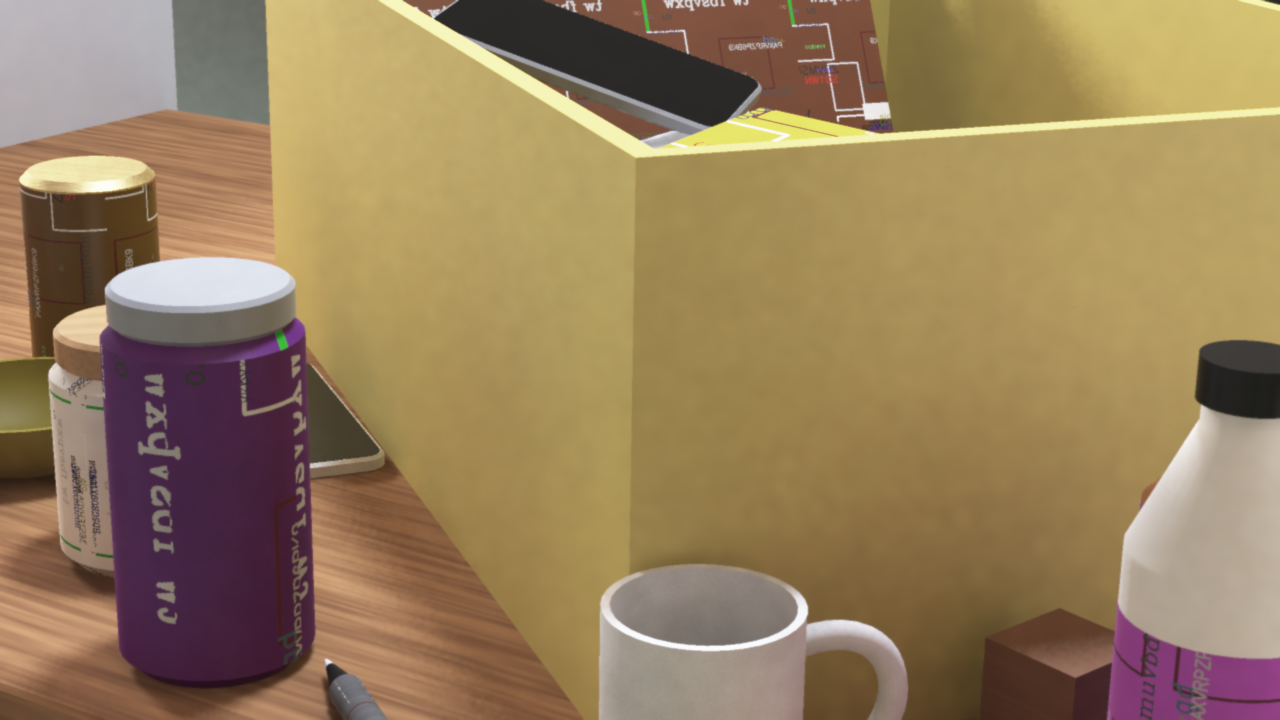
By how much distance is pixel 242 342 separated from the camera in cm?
78.3

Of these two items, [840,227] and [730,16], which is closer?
[840,227]

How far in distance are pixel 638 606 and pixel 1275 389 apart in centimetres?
23.6

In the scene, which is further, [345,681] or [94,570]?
[94,570]

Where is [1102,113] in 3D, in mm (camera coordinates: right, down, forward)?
(244, -130, 1151)

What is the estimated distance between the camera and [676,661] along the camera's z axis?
2.229ft

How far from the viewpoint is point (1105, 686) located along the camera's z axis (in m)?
0.748

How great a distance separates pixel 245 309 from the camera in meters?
0.778

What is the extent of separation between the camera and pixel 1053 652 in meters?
0.754

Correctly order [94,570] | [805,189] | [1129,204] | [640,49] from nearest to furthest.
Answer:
[805,189] → [1129,204] → [94,570] → [640,49]

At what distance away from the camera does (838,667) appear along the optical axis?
779mm

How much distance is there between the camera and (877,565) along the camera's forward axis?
0.772 m

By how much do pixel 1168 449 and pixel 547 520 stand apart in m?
0.231

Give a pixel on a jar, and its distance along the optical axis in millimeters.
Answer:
(208, 470), 787 millimeters

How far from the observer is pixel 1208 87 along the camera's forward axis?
41.74 inches

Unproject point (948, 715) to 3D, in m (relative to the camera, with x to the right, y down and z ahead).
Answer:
(0.113, 0.131, 0.803)

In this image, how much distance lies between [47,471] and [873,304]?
0.448m

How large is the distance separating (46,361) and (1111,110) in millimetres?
560
